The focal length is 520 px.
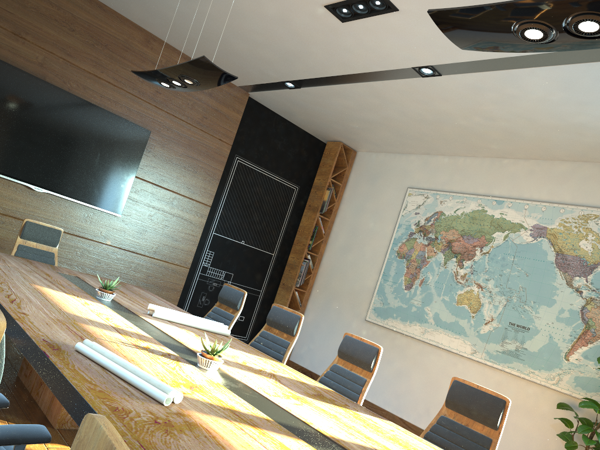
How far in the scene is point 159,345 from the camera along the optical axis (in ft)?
9.45

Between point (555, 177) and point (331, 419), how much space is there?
4.96 metres

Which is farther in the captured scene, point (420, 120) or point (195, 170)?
point (195, 170)

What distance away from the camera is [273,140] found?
8.08 m

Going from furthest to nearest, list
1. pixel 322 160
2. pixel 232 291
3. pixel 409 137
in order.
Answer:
pixel 322 160 → pixel 409 137 → pixel 232 291

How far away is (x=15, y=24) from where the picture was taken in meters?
5.51

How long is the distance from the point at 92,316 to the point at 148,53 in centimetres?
448

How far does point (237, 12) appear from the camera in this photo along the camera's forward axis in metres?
5.17

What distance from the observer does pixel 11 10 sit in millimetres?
5459

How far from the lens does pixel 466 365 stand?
6.33 metres

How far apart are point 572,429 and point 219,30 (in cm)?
565

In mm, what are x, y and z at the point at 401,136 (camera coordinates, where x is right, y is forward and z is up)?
(1408, 7187, 1561)

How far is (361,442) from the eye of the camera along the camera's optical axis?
90.0 inches

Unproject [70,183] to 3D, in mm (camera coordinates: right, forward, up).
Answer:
(-2685, 6076, 771)

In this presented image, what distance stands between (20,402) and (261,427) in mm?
2328

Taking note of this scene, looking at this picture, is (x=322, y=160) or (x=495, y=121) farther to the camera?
(x=322, y=160)

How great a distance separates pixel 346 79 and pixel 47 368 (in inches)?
191

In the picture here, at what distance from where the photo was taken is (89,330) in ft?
8.84

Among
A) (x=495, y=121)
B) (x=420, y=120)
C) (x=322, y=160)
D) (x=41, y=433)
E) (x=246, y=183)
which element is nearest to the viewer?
(x=41, y=433)

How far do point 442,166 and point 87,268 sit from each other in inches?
195

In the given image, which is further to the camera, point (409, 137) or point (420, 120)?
point (409, 137)

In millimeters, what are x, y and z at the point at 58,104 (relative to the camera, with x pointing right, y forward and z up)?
(-2720, 5842, 1632)

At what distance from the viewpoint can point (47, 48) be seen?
5739mm
